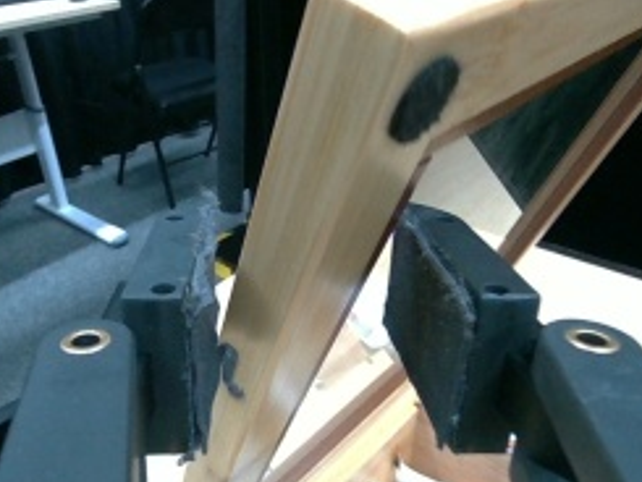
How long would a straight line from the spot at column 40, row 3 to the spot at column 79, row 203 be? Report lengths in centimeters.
77.1 centimeters.
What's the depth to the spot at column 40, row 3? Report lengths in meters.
1.536 meters.
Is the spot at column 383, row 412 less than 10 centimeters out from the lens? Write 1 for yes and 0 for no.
0
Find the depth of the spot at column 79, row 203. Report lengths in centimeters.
209.2 centimeters.
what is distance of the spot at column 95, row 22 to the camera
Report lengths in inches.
83.8 inches.
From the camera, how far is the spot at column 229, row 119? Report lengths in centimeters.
148.9 centimeters.
